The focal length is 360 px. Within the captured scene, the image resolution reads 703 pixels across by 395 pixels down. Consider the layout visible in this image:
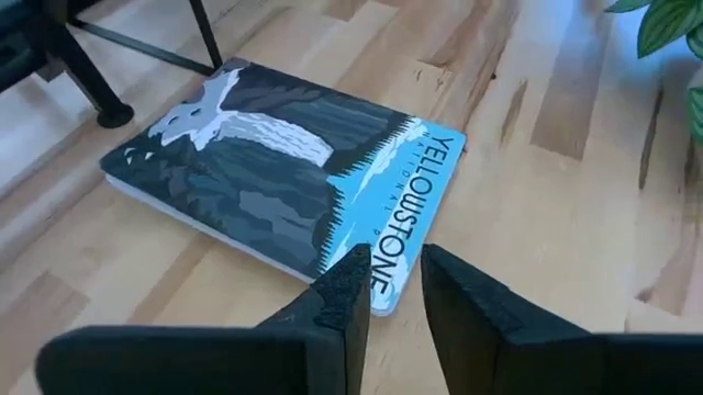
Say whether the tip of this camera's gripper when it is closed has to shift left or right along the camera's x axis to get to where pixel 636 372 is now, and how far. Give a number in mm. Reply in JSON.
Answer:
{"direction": "right", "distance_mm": 18}

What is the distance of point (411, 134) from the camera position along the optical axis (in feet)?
0.886

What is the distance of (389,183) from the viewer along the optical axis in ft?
0.795

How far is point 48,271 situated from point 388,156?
239 millimetres

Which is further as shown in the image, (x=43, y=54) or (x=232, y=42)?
(x=232, y=42)

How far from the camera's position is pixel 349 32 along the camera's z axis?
38.3 centimetres

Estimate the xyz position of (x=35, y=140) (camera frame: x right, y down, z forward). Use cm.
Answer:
(-26.3, -4.9, 29.0)

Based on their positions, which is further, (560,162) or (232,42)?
(232,42)

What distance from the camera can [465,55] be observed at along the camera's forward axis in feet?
1.193

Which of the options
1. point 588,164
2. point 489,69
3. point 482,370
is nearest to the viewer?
point 482,370

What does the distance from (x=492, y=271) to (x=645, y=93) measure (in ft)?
0.840

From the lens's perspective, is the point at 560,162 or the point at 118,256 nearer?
the point at 118,256

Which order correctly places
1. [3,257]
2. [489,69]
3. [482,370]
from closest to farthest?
1. [482,370]
2. [3,257]
3. [489,69]

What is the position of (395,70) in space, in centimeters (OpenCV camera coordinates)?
(4.1, -12.7, 34.8)

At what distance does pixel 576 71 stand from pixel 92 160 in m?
0.446

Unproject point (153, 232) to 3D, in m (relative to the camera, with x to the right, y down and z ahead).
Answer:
(-0.141, 0.022, 0.247)

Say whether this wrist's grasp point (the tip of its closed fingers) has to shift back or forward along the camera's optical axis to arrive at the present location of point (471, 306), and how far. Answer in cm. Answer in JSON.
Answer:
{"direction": "back", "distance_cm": 4.2}

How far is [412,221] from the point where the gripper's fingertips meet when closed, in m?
0.119

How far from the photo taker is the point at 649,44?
30.8 cm

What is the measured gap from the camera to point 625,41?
0.379 m

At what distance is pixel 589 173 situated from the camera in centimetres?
28.4

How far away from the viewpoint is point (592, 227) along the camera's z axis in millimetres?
257

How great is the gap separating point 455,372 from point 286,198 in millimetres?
171

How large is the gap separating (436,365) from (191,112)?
248mm

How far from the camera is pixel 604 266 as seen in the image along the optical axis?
241 mm

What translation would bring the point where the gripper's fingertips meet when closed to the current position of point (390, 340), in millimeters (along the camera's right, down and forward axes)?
(11, 65, 102)

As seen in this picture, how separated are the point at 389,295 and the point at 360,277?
0.388ft
